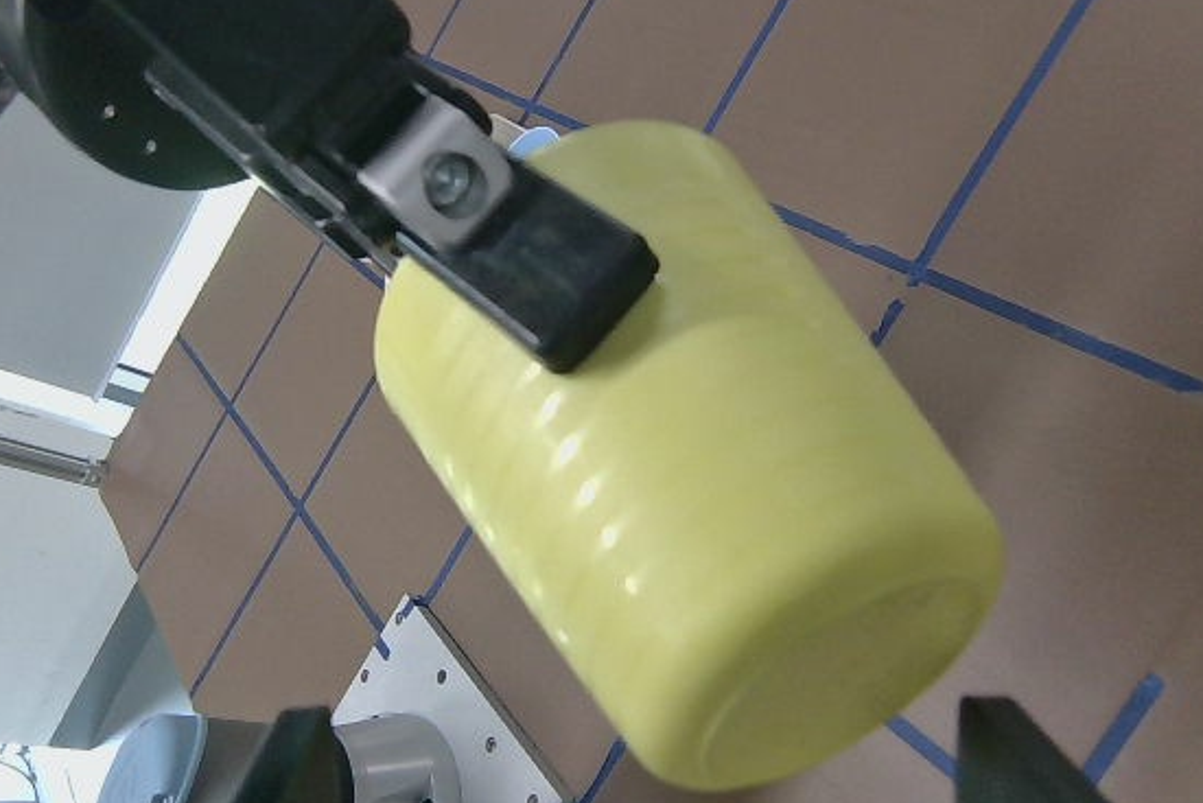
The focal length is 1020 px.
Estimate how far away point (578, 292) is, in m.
0.146
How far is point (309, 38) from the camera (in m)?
0.148
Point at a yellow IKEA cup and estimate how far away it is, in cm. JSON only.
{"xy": [727, 513], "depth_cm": 14.8}
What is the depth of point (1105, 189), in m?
0.591
